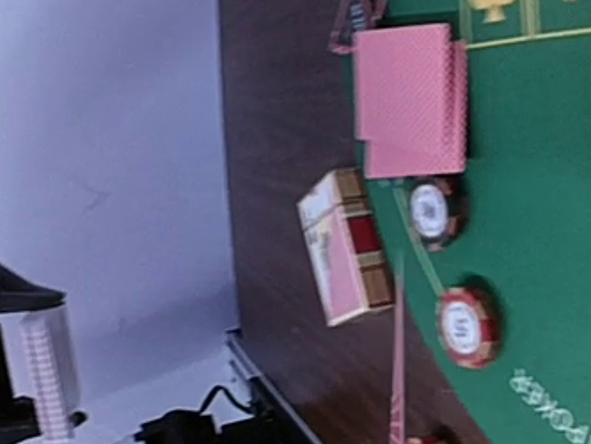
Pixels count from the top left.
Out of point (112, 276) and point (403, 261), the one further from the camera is point (112, 276).
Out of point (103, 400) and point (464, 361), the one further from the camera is point (103, 400).
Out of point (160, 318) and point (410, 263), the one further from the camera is point (160, 318).
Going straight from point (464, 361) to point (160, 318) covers 0.567 m.
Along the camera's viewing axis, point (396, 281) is 0.356 m out.
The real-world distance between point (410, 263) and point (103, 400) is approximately 0.592 m.
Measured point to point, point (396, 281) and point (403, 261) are 0.019 m apart.
